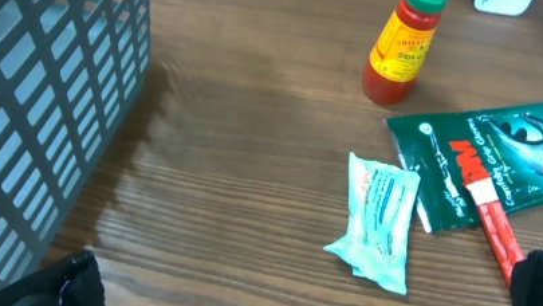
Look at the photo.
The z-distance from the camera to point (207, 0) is 0.58 m.
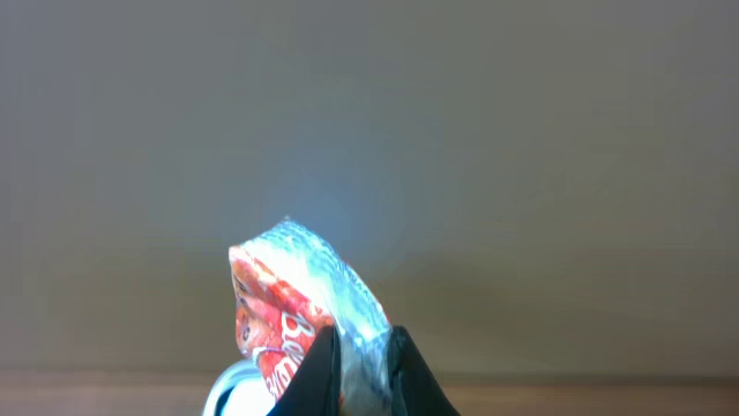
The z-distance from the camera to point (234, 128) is 0.19 m.
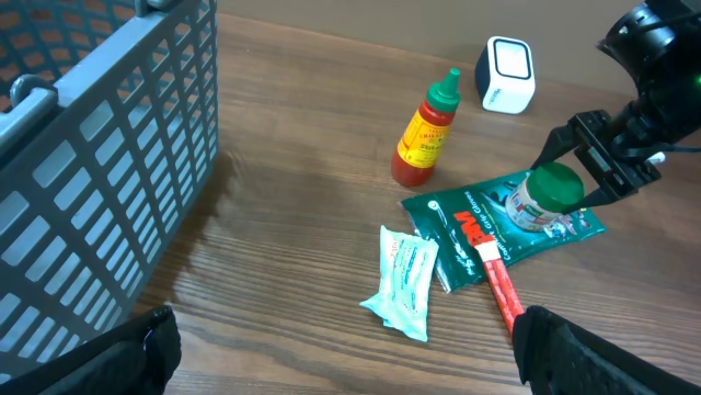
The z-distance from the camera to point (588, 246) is 0.52 m.
